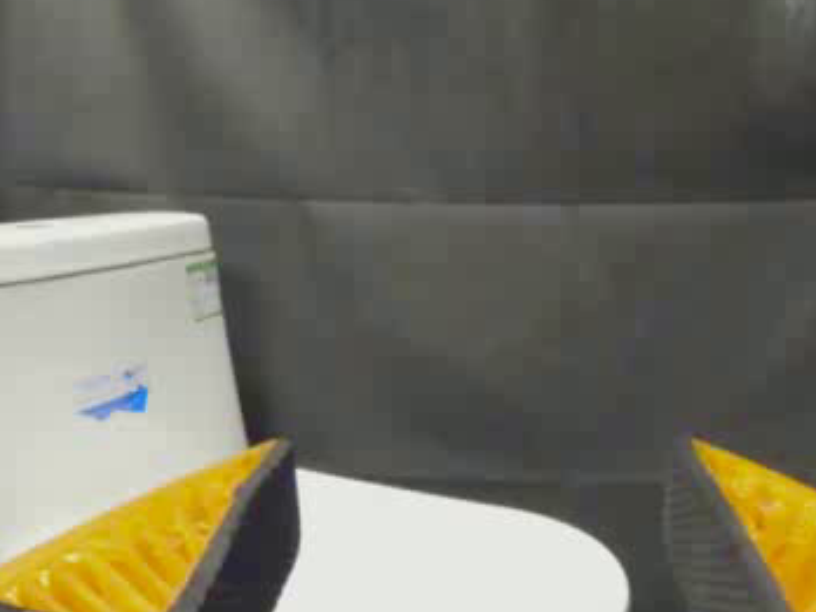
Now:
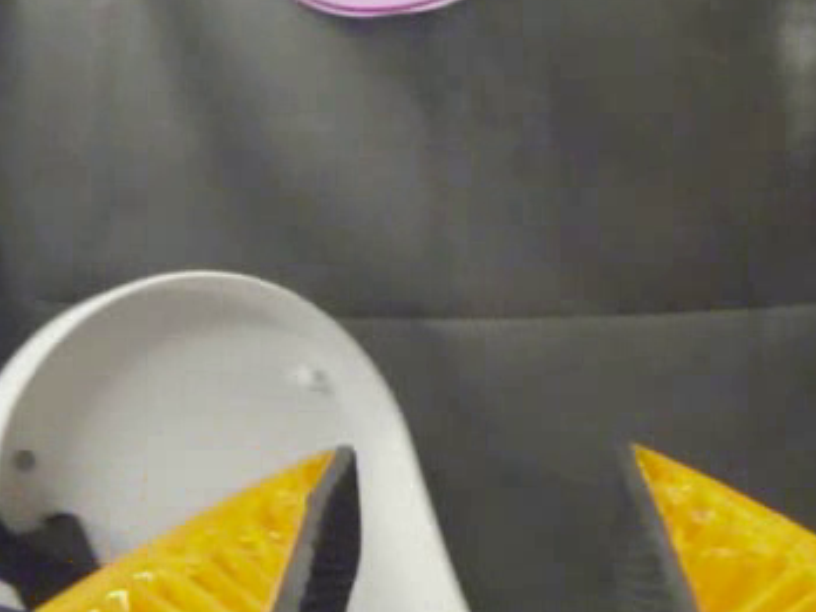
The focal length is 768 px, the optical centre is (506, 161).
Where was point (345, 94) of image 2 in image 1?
[248, 24]
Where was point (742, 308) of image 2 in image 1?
[548, 199]
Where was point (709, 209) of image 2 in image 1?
[520, 117]
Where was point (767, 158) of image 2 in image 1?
[570, 76]
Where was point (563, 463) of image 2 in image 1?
[413, 329]
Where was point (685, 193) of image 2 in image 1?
[501, 103]
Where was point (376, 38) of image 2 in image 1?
out of view
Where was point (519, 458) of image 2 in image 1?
[372, 317]
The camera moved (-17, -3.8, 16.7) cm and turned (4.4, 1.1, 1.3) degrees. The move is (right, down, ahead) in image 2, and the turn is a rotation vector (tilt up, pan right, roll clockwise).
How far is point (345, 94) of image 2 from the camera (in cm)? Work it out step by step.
Match in image 1: (248, 24)
Lens distortion: too large to triangulate
Estimated depth ≈ 65.9 cm
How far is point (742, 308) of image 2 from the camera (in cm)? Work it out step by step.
Match in image 1: (548, 199)
Lens distortion: too large to triangulate
Estimated depth ≈ 61.9 cm
